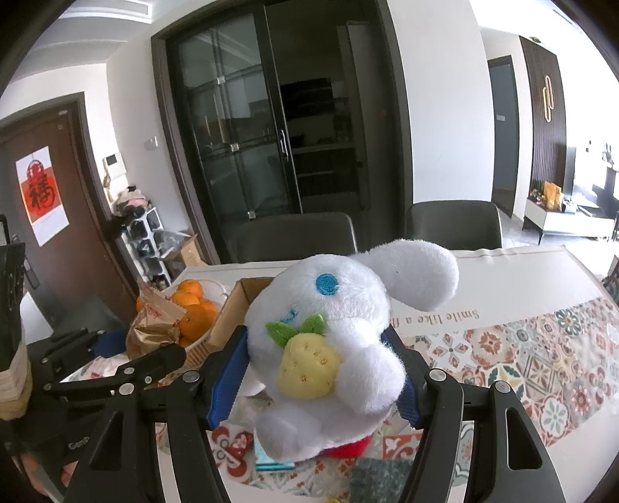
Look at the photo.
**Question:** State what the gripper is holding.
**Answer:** The gripper is holding a white plush toy between its blue-padded jaws.

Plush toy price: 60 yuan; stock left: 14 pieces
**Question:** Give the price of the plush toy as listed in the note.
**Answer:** The plush toy is listed at 60 yuan.

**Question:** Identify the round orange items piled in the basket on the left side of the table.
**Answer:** They are orange fruits that look like oranges or tangerines.

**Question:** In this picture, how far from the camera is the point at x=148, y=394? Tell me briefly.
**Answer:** Somewhere near 6.5cm.

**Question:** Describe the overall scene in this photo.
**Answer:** A black gripper is positioned over a dining table covered with a patterned, tile-like cloth in a home interior. A white plush toy is in front of the camera, with a basket of orange fruit to its left. Behind the table are dark chairs, a dark-framed sliding glass door and a brown door with a red and white poster.

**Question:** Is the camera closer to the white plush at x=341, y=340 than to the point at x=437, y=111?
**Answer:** Yes.

